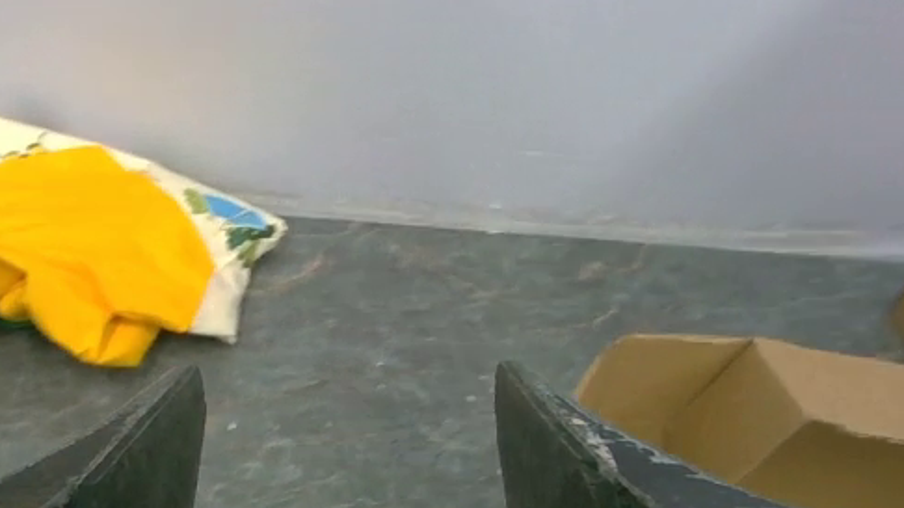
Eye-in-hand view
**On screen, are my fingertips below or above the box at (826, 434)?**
above

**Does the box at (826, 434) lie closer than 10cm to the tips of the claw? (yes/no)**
no

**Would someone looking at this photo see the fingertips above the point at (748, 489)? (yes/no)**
yes

